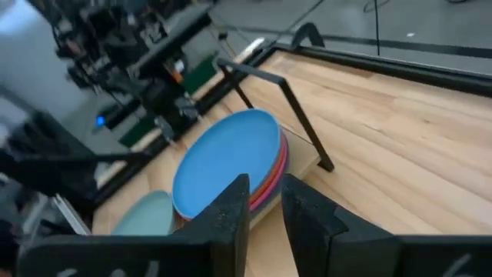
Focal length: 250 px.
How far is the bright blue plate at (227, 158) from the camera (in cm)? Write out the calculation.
Physical size: about 19.4 cm
Edges: (173, 188), (280, 134)
Size in pixels = sqrt((280 - 173)^2 + (188 - 134)^2) = 120 px
Distance = focal length * physical size / size in pixels = 250 * 19.4 / 120 = 40.4 cm
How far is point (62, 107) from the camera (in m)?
3.375
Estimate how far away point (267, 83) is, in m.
0.670
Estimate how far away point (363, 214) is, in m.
0.315
